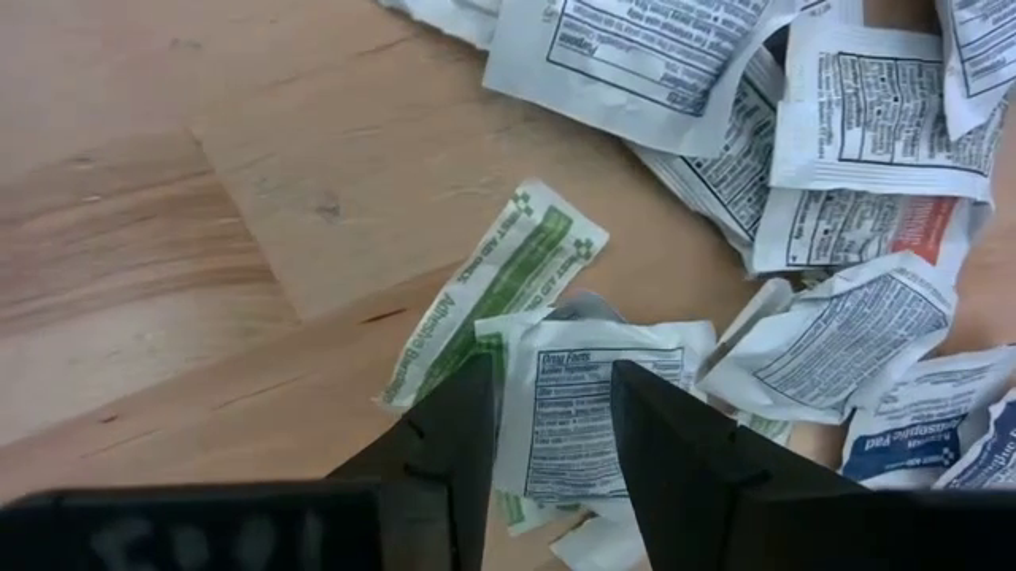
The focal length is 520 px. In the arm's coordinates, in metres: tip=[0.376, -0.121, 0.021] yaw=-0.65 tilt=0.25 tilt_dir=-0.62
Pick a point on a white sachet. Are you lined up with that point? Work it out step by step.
White sachet: pixel (570, 416)
Spot straight below the gripper: (552, 369)
Error right in the picture ≈ 0.005 m
Error up in the picture ≈ -0.012 m
Picture right, in the arm's axes = (cos(yaw), sin(yaw)) = (cos(-0.65), sin(-0.65)) = (0.796, -0.605)
Picture up, in the arm's axes = (-sin(yaw), cos(yaw)) = (0.605, 0.796)
Move = error right × picture right + error up × picture up = 0.005 × (0.796, -0.605) + (-0.012) × (0.605, 0.796) = (-0.003, -0.013) m
Goal = tip + move = (0.376, -0.121) + (-0.003, -0.013) = (0.373, -0.134) m
Distance to move = √((-0.003)² + (-0.013)²) = 0.013 m
Lined up (within 0.02 m)? 0.013 < 0.02, so yes
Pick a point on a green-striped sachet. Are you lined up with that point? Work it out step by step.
Green-striped sachet: pixel (494, 294)
Spot straight below the gripper: (552, 369)
Error right in the picture ≈ -0.011 m
Error up in the picture ≈ 0.017 m
Picture right, in the arm's axes = (cos(yaw), sin(yaw)) = (cos(-0.65), sin(-0.65)) = (0.796, -0.605)
Picture up, in the arm's axes = (-sin(yaw), cos(yaw)) = (0.605, 0.796)
Move = error right × picture right + error up × picture up = -0.011 × (0.796, -0.605) + 0.017 × (0.605, 0.796) = (0.002, 0.020) m
Goal = tip + move = (0.376, -0.121) + (0.002, 0.020) = (0.378, -0.101) m
Distance to move = √(0.002² + 0.020²) = 0.02010 m
Lined up (within 0.02 m)? 0.02010 ≥ 0.02, so no
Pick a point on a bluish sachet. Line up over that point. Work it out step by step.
Bluish sachet: pixel (929, 449)
Spot straight below the gripper: (552, 369)
Error right in the picture ≈ 0.112 m
Error up in the picture ≈ -0.037 m
Picture right, in the arm's axes = (cos(yaw), sin(yaw)) = (cos(-0.65), sin(-0.65)) = (0.796, -0.605)
Picture up, in the arm's axes = (-sin(yaw), cos(yaw)) = (0.605, 0.796)
Move = error right × picture right + error up × picture up = 0.112 × (0.796, -0.605) + (-0.037) × (0.605, 0.796) = (0.067, -0.097) m
Goal = tip + move = (0.376, -0.121) + (0.067, -0.097) = (0.443, -0.218) m
Distance to move = √(0.067² + (-0.097)²) = 0.118 m
Lined up before the move (within 0.02 m)? 0.118 ≥ 0.02, so no
